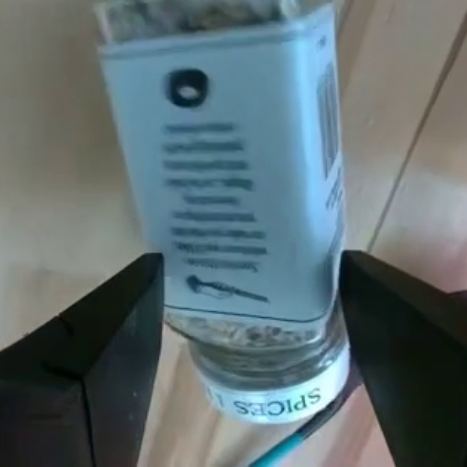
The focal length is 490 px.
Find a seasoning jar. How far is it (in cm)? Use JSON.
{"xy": [216, 51], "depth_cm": 8.9}
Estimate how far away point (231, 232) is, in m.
0.104
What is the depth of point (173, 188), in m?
0.103
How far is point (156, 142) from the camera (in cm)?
9.9
